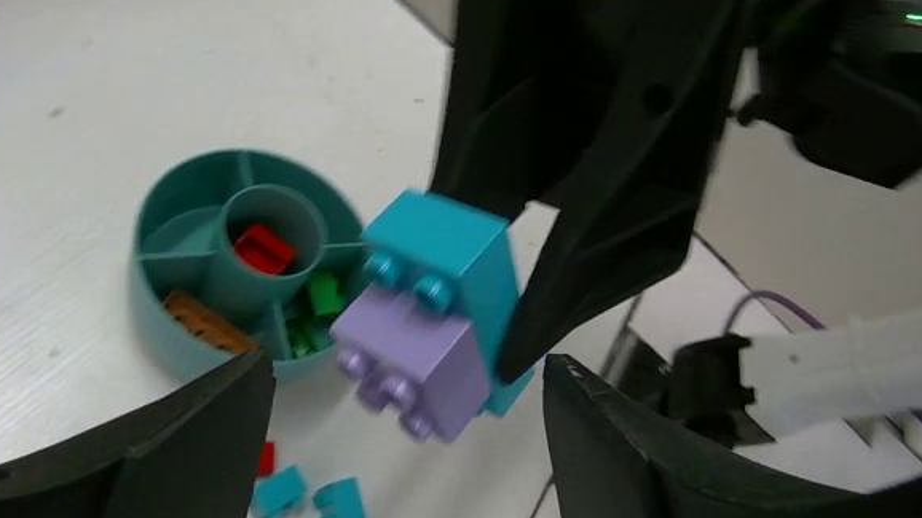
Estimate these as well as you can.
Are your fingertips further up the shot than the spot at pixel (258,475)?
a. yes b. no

a

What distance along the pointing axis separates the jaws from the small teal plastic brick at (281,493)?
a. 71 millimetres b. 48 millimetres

a

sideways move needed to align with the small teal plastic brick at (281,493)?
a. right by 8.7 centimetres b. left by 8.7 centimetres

b

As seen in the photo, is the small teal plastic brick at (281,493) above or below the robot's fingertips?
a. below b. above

a

